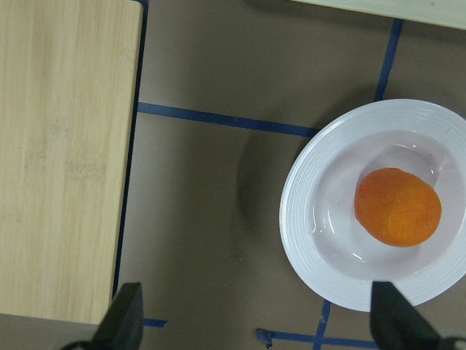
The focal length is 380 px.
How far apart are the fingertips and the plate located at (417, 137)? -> 27.8 centimetres
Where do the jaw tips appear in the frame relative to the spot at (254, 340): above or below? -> above
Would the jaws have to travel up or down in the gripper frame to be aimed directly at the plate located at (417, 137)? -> up
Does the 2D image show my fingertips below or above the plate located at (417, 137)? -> below
